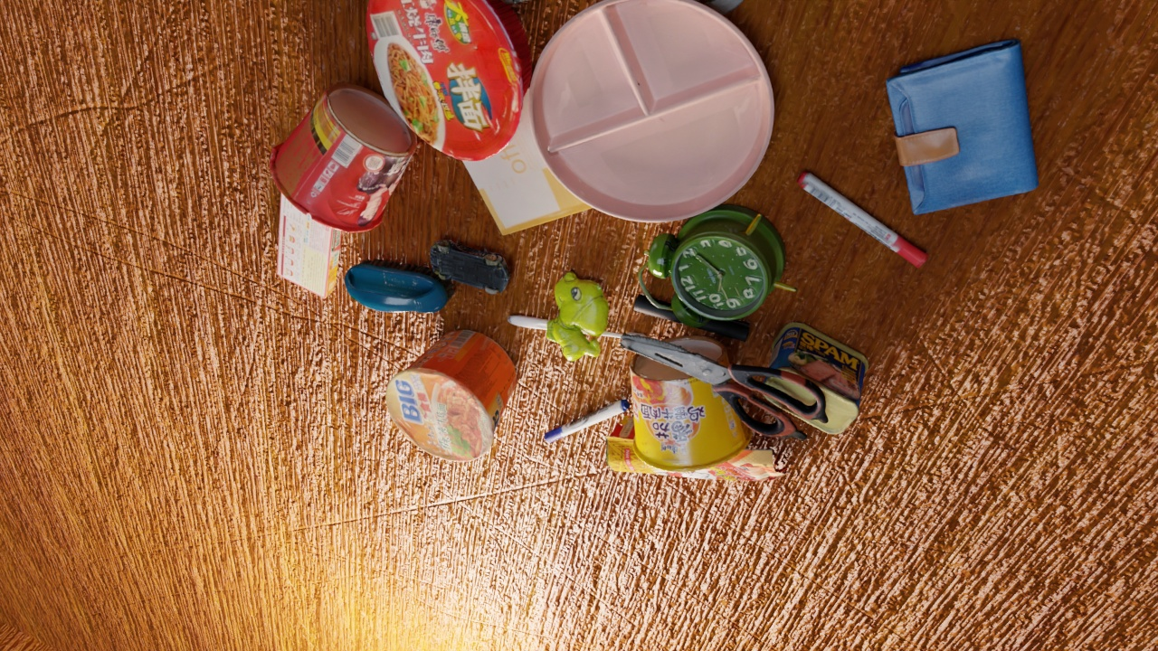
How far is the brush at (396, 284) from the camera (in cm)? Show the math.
Opposite edges: (344, 281), (449, 298)
True size across the line of sight ≈ 13.3 cm
Apparent size = sqrt((449 - 344)^2 + (298 - 281)^2) = 106 px
Focal length ≈ 830 px
Distance from the camera = focal length * true size / apparent size = 830 * 13.3 / 106 = 104.1 cm
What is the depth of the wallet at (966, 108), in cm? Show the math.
Opposite edges: (950, 54), (982, 201)
True size across the line of sight ≈ 12.9 cm
Apparent size = sqrt((982 - 950)^2 + (201 - 54)^2) = 150 px
Distance from the camera = focal length * true size / apparent size = 830 * 12.9 / 150 = 71.4 cm
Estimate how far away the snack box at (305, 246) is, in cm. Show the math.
Opposite edges: (282, 194), (323, 297)
True size across the line of sight ≈ 14.4 cm
Apparent size = sqrt((323 - 282)^2 + (297 - 194)^2) = 111 px
Distance from the camera = focal length * true size / apparent size = 830 * 14.4 / 111 = 107.7 cm
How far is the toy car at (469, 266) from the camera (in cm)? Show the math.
Opposite edges: (429, 254), (509, 278)
True size across the line of sight ≈ 10.1 cm
Apparent size = sqrt((509 - 429)^2 + (278 - 254)^2) = 84 px
Distance from the camera = focal length * true size / apparent size = 830 * 10.1 / 84 = 99.8 cm
